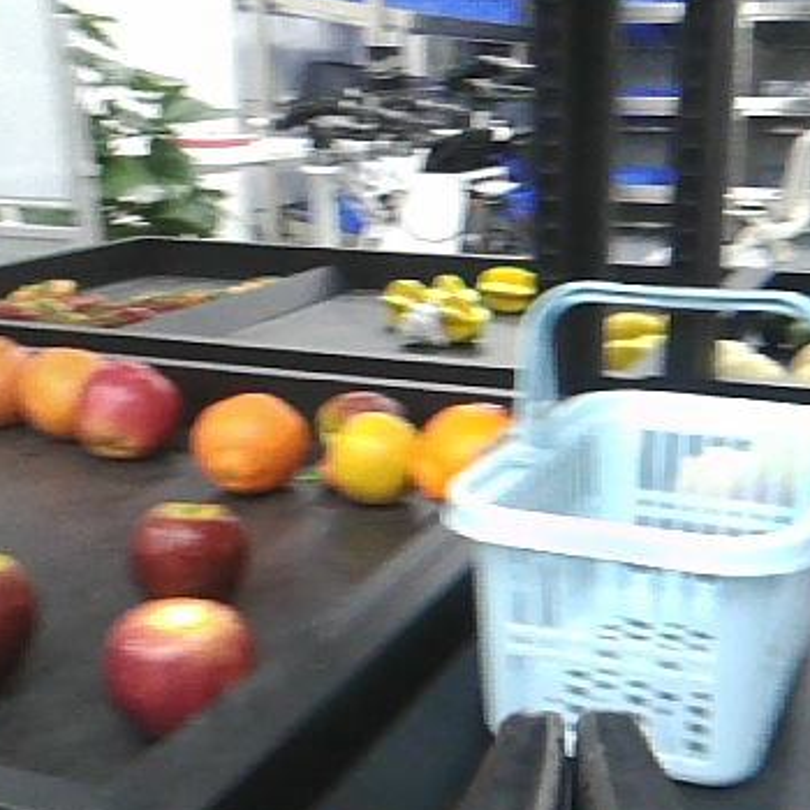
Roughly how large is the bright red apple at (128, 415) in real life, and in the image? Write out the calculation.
True span ≈ 9.9 cm
Endpoints: (118, 457), (142, 361)
Apparent span = √((142 - 118)² + (457 - 361)²) = 99 px
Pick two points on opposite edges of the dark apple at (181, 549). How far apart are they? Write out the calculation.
True span ≈ 7.6 cm
Endpoints: (130, 546), (248, 553)
Apparent span = √((248 - 130)² + (553 - 546)²) = 118 px
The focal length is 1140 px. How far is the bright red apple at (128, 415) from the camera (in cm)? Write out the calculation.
Depth = focal length · true span / apparent span = 1140 · 9.9 / 99 = 114.0 cm
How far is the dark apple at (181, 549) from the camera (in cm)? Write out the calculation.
Depth = focal length · true span / apparent span = 1140 · 7.6 / 118 = 73.4 cm
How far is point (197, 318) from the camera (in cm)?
163.2
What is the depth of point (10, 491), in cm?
104.6
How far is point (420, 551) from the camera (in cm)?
74.6
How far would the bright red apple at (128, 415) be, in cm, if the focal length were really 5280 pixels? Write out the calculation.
Depth = focal length · true span / apparent span = 5280 · 9.9 / 99 = 528.0 cm
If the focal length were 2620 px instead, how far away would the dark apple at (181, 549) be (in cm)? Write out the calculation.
Depth = focal length · true span / apparent span = 2620 · 7.6 / 118 = 168.7 cm
